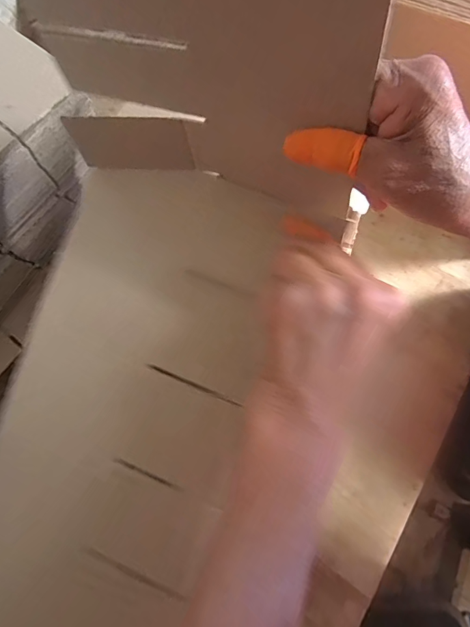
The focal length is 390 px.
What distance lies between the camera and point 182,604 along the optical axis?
12.28 inches

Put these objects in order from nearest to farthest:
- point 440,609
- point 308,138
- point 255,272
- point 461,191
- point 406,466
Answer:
point 461,191 < point 308,138 < point 255,272 < point 406,466 < point 440,609

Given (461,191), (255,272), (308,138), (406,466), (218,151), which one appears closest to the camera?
(461,191)

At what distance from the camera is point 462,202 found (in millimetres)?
183

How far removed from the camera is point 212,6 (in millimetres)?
163

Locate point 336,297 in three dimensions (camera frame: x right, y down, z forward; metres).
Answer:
(0.055, -0.010, 0.206)

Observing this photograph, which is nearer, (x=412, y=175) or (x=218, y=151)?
(x=412, y=175)

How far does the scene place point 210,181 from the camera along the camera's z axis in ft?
0.91

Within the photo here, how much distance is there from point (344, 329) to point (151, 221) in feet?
0.55

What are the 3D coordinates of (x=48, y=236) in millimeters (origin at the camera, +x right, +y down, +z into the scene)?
(-190, -82, 399)

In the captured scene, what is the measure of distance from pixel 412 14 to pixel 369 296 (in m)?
0.28

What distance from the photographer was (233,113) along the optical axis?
0.729 ft

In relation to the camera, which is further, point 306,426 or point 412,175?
point 306,426

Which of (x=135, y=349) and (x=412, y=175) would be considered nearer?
(x=412, y=175)

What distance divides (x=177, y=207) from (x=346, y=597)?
38.4 cm

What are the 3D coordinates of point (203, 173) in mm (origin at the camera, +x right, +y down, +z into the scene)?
(-23, -105, 277)

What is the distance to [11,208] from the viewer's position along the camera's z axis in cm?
35.4

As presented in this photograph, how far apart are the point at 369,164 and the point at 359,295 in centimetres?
6.9

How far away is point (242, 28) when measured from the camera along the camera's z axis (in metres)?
0.17

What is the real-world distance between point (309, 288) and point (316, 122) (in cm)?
9.3

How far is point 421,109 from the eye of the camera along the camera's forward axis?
161 millimetres

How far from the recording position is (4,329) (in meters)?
0.41

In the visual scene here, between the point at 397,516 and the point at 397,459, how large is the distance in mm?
50
